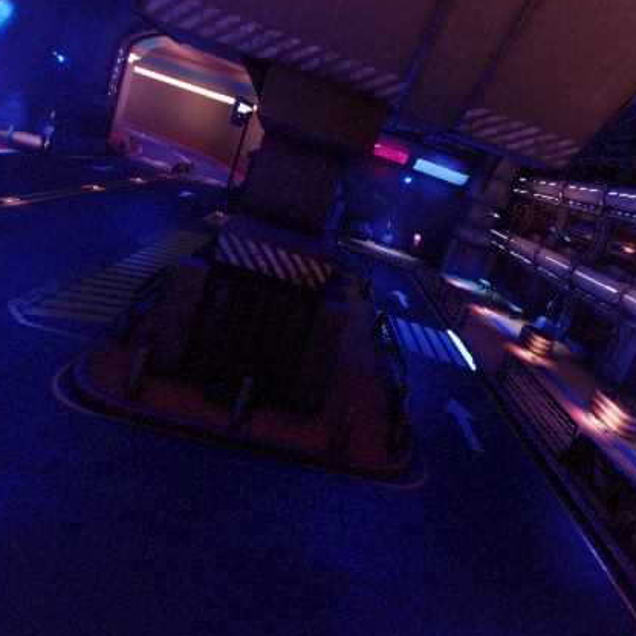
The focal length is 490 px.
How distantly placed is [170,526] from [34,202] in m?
18.8

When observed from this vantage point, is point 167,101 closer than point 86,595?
No

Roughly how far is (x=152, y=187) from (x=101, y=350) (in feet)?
79.9

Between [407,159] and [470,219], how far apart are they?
23.3ft

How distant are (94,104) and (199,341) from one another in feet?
111

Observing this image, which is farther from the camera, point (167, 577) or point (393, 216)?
point (393, 216)

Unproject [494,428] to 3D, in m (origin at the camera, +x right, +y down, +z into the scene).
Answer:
(5.45, 3.30, 14.93)

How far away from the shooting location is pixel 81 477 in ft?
28.9

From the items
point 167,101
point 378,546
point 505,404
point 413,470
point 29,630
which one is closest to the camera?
point 29,630

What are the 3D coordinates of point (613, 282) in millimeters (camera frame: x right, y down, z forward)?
(14775, -1797, 22773)

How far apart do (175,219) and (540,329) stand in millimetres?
20510

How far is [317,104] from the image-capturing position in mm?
10320

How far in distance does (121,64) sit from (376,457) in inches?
1633

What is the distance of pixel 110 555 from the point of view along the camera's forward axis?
768cm

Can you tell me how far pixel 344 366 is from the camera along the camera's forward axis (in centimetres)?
1543

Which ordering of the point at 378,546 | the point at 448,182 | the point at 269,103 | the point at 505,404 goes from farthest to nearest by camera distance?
the point at 448,182
the point at 505,404
the point at 269,103
the point at 378,546

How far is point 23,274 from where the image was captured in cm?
1519

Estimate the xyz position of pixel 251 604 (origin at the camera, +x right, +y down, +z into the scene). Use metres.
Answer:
(-0.85, 3.90, 7.55)

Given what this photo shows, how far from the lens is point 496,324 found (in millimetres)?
26774

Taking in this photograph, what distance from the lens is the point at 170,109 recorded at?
71975mm

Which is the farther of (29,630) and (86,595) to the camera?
(86,595)

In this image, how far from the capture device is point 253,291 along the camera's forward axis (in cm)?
1131

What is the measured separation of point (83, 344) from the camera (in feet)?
41.3
